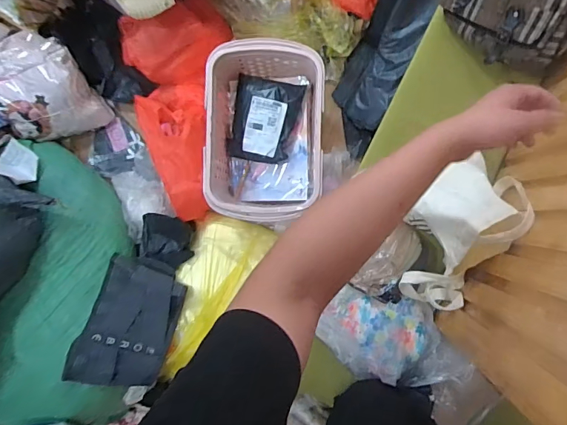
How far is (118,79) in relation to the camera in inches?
52.61

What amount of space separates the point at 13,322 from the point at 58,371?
0.578 feet

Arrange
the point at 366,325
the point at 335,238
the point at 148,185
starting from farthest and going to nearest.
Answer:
the point at 148,185, the point at 366,325, the point at 335,238

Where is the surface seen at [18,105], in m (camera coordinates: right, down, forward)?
(-0.714, -0.291, 1.219)

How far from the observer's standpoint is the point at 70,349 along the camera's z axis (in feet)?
3.879

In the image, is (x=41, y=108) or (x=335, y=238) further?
(x=41, y=108)

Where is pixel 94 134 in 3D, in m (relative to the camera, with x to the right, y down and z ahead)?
(-0.583, -0.243, 1.375)

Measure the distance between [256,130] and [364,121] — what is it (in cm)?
32.3

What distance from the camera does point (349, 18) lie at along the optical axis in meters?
1.163

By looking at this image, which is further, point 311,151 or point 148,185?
point 148,185

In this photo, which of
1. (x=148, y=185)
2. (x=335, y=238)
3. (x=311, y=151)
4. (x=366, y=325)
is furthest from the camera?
(x=148, y=185)

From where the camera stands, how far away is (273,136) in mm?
1167

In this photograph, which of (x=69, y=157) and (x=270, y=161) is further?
(x=69, y=157)

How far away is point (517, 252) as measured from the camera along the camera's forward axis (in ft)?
2.255

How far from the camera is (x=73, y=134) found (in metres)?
1.360

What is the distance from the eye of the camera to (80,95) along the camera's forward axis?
4.226 ft

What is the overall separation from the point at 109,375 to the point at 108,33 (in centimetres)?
98.5

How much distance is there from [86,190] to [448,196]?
1055 millimetres

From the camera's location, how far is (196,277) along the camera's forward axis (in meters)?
1.267

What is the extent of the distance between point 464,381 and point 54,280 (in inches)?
42.59

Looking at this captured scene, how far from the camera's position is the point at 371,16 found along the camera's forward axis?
1.184 m

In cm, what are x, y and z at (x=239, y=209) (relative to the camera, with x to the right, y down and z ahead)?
(-10.9, -0.8, 109.1)

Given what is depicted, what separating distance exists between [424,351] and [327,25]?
0.938m
